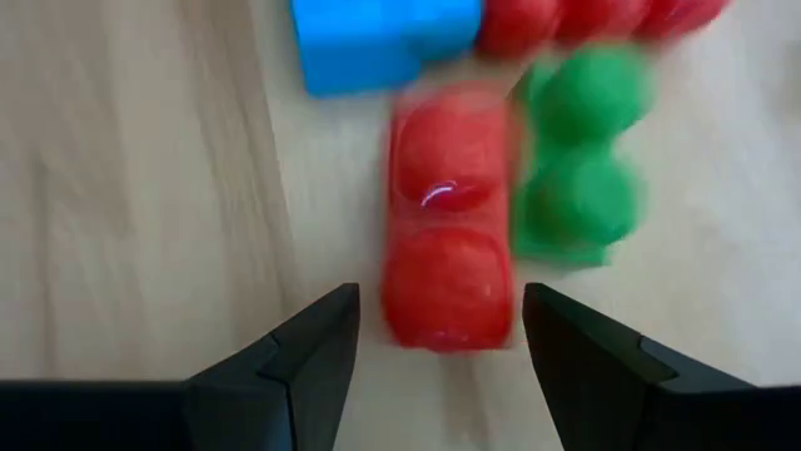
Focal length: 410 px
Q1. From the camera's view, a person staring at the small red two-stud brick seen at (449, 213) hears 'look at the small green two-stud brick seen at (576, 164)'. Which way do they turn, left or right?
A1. Right.

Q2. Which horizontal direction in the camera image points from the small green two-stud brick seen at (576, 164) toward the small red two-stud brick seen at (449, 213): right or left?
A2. Left.

